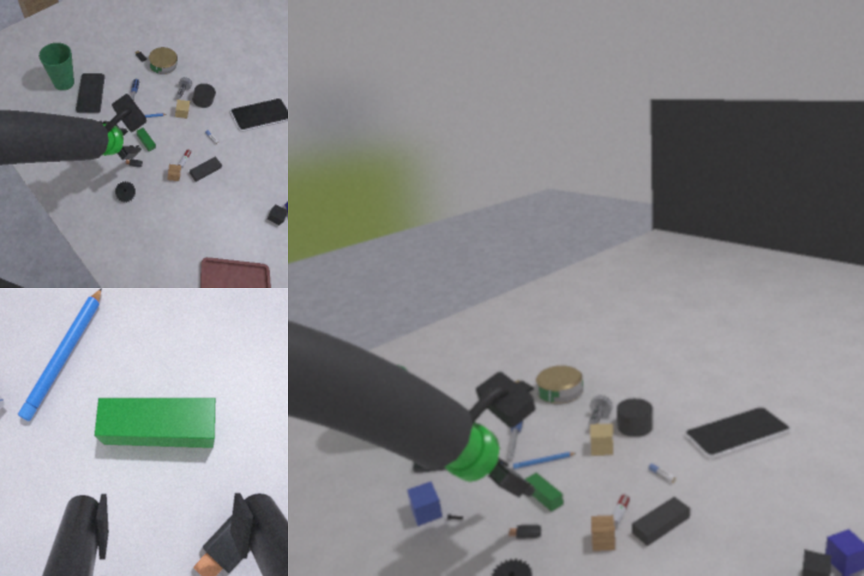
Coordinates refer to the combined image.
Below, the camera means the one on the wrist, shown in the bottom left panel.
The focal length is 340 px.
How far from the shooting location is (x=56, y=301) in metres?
0.231

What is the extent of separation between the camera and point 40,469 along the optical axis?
19.8 cm

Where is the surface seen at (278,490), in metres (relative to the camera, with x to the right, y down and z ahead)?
(0.069, 0.030, 0.175)

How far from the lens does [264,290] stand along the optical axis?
0.683 feet

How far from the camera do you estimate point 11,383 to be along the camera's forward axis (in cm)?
21.8

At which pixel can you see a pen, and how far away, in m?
[60,357], 0.209 m

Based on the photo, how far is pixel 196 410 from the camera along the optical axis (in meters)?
0.172

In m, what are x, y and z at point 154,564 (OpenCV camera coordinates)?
(0.006, 0.069, 0.173)

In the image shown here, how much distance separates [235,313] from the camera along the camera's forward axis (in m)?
0.207

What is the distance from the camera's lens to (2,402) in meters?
0.204

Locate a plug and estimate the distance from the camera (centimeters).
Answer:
(218, 553), 16.1 centimeters

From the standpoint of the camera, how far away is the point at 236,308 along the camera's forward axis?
0.208 m

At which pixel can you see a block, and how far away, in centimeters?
(156, 422), 17.4 centimeters
